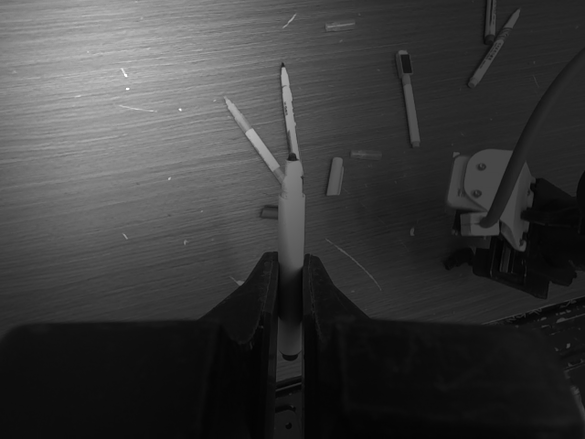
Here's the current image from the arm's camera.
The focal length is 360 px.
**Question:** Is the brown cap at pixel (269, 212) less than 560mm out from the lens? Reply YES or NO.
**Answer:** YES.

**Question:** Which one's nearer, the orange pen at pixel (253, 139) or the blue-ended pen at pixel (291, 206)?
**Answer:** The blue-ended pen.

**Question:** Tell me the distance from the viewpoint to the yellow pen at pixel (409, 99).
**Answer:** 400mm.

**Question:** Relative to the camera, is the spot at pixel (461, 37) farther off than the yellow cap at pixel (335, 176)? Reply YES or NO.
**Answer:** YES.

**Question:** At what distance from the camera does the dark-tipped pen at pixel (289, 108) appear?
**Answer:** 376mm.

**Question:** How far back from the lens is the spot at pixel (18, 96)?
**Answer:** 341mm.

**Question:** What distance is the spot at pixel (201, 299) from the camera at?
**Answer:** 346mm.

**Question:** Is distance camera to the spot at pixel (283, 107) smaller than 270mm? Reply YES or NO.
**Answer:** NO.

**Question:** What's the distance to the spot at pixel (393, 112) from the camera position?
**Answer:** 402mm.

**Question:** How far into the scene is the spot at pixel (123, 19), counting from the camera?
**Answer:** 367mm.

